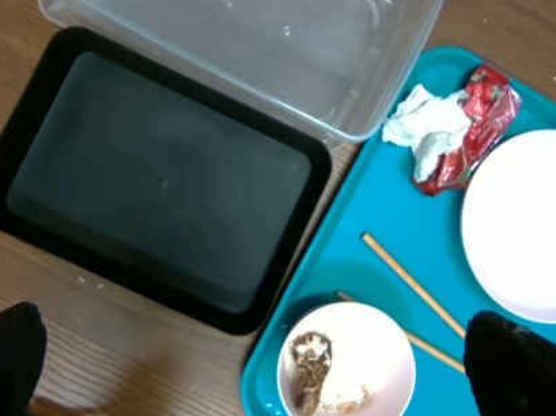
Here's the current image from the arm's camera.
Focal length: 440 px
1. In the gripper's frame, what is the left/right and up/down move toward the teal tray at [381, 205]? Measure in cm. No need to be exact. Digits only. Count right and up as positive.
[12, -15]
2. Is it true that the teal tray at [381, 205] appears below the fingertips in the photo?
no
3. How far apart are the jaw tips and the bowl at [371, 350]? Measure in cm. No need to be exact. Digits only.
35
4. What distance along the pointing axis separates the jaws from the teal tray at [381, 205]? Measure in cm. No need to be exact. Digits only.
30
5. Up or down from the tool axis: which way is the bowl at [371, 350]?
down
